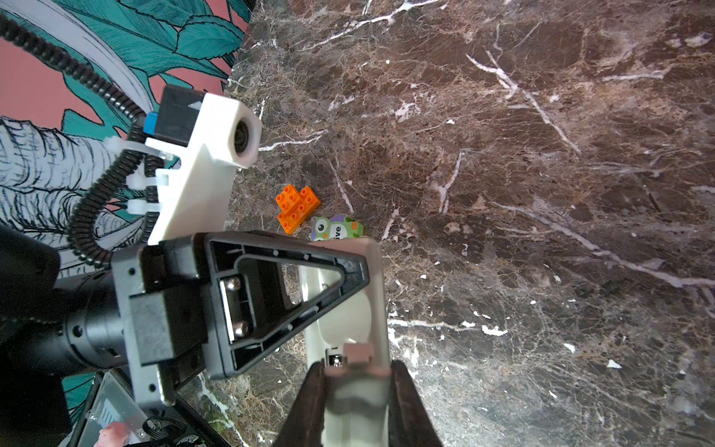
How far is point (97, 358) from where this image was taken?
128mm

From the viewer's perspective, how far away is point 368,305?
0.459 ft

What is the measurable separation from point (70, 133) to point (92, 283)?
42.4cm

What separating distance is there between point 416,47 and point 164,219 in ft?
1.20

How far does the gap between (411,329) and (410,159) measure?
187mm

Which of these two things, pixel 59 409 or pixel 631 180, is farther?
pixel 631 180

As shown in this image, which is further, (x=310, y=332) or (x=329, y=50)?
(x=329, y=50)

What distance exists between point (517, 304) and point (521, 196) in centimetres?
10.1

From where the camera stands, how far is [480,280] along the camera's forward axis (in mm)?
253

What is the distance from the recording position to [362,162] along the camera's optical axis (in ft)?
1.11

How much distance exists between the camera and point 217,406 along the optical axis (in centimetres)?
35.3

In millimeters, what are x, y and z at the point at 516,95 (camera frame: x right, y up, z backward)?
(179, 142, -277)

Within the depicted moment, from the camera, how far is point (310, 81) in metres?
0.41

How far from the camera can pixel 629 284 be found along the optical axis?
208mm

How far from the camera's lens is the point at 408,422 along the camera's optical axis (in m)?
0.06

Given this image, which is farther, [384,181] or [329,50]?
[329,50]

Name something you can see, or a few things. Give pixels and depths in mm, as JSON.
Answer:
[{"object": "orange brick", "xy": [297, 207], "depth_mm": 354}, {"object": "green owl block", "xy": [336, 229], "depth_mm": 312}, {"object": "remote control", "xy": [377, 286], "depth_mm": 142}]

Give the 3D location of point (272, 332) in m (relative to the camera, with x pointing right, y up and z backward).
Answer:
(-0.041, -0.047, -0.125)
